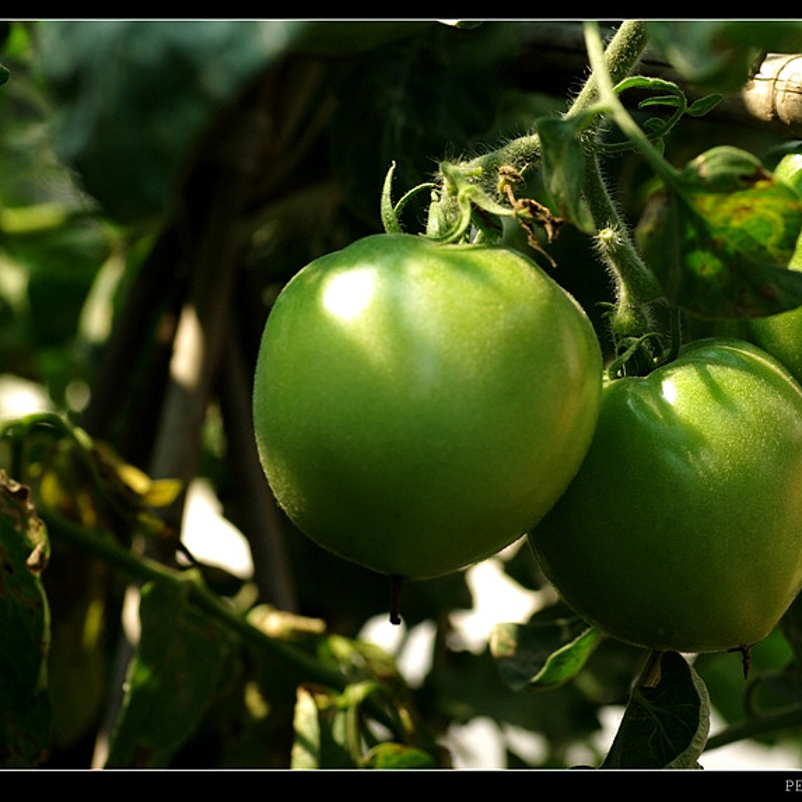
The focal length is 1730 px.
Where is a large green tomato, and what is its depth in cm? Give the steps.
Pixel: (424, 401)
Endpoints: (268, 479), (587, 319)
Size in pixels = sqrt((587 - 268)^2 + (479 - 319)^2) = 357 px
Real size ≈ 7.5 cm
Depth = focal length * real size / size in pixels = 1730 * 7.5 / 357 = 36.3 cm
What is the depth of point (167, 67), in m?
0.34
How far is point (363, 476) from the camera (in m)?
0.36
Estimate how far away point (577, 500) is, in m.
0.40
